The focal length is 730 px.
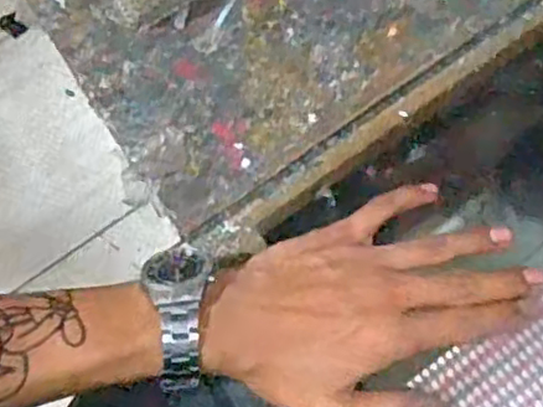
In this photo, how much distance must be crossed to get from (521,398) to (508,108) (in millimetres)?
171

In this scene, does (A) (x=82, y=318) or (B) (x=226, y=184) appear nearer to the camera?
(A) (x=82, y=318)

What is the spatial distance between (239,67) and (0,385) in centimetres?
23.5

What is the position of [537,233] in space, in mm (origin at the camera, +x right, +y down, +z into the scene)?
(154, 17, 422)

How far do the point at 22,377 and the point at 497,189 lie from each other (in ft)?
0.92

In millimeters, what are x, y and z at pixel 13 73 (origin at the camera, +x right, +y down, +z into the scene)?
(-409, -206, 1140)

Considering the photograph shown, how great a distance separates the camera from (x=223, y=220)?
0.45 m

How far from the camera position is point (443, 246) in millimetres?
414

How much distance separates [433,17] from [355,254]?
175 mm

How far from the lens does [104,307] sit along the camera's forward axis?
0.37 m

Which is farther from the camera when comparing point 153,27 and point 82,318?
point 153,27

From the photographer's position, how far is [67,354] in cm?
36.2

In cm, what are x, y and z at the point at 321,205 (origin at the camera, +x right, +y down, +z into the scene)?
(3.1, 0.0, 45.4)

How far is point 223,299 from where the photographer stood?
383mm

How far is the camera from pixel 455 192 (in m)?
0.43

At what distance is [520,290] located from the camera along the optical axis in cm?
40.7

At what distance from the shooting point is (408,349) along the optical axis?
1.283 ft

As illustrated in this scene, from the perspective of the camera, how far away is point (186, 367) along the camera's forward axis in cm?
37.8

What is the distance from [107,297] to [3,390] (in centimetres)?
6.2

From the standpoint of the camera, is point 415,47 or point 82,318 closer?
point 82,318

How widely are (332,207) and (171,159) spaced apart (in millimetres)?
105
